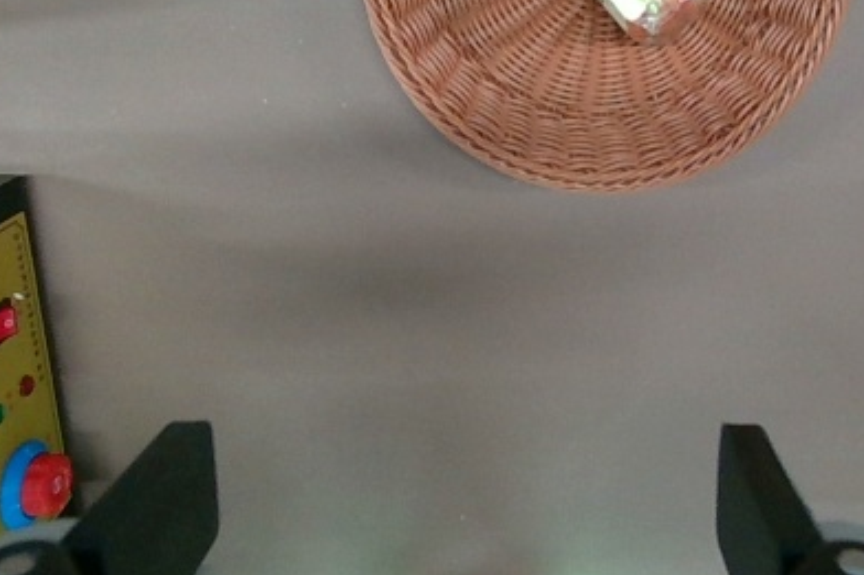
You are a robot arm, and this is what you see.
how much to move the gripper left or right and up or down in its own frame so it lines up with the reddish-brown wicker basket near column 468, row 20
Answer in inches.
1.2 inches to the left, 3.1 inches up
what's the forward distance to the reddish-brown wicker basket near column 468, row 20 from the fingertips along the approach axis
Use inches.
~16.1 inches
